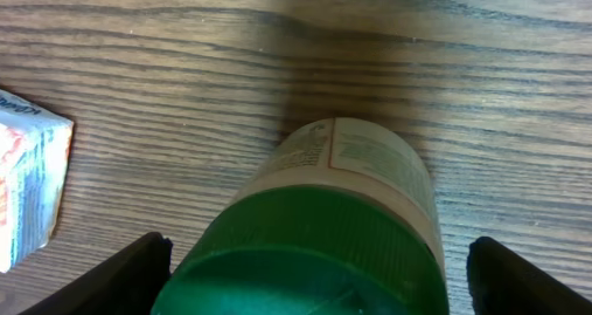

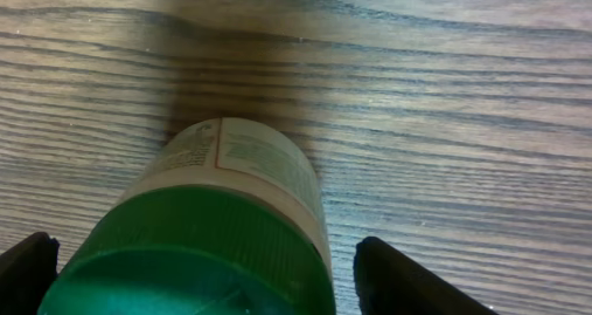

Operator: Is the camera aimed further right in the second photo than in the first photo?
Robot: yes
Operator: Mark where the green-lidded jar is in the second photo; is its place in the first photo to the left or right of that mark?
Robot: right
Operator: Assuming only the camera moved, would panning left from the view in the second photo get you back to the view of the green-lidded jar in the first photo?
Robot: yes
